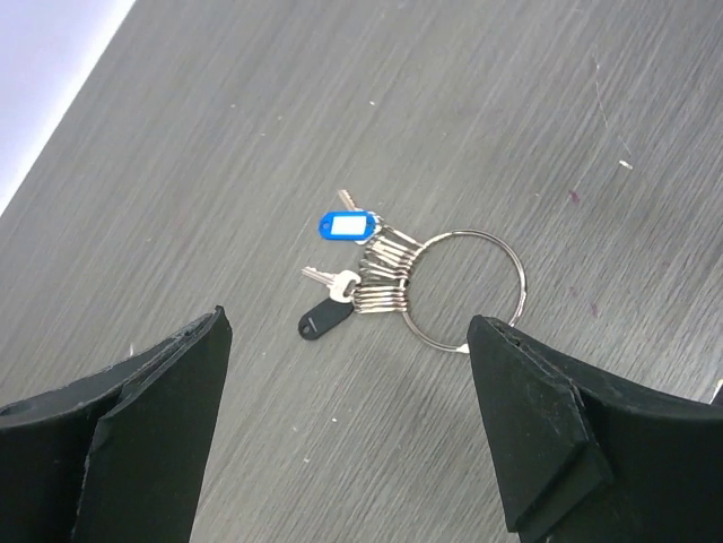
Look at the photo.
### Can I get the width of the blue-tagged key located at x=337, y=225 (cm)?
2 centimeters

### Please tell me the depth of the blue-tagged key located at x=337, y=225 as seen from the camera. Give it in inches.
14 inches

